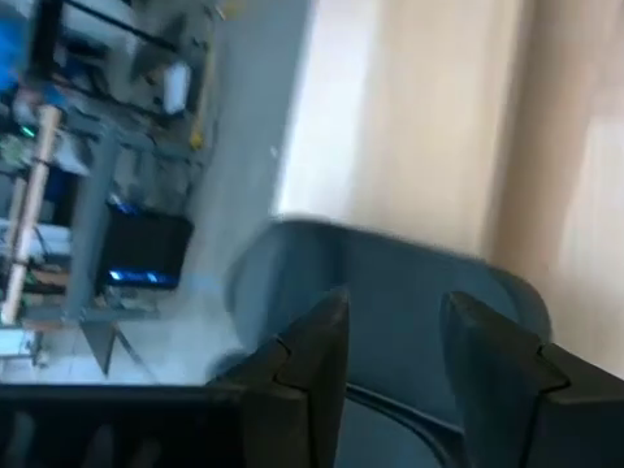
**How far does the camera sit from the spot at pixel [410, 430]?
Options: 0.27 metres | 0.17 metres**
0.17 metres

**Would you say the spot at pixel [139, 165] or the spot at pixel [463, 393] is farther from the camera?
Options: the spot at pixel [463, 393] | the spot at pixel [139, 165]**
the spot at pixel [139, 165]

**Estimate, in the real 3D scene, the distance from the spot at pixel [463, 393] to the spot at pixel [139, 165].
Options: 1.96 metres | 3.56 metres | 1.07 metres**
3.56 metres

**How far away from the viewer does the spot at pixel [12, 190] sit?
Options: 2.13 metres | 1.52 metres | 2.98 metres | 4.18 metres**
2.98 metres

